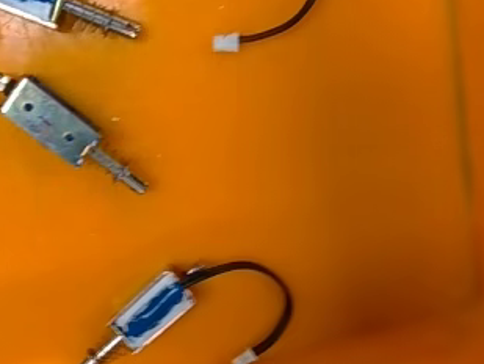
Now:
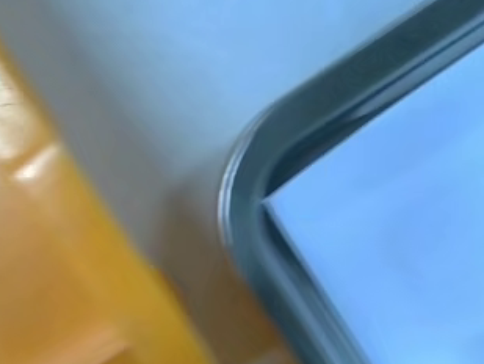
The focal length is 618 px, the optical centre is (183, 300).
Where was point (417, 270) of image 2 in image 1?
out of view
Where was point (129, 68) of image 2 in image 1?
out of view
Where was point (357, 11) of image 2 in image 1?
out of view
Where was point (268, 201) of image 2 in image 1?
out of view
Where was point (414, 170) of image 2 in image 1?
out of view
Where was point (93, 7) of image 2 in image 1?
out of view
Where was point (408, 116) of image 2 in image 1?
out of view
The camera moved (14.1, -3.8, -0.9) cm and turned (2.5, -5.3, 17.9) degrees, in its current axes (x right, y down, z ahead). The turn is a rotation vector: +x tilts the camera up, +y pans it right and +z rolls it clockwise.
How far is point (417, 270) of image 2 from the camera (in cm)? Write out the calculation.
Match in image 1: out of view, so can't triangulate
Depth ≈ 22.7 cm
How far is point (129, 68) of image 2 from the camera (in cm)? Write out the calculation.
Match in image 1: out of view, so can't triangulate
Depth ≈ 20.6 cm
